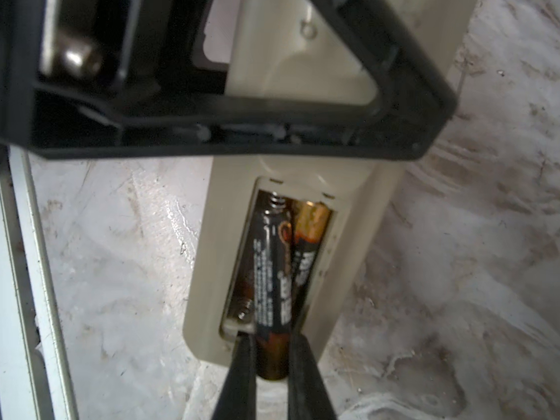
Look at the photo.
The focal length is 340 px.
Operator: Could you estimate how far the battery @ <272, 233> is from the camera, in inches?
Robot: 3.4 inches
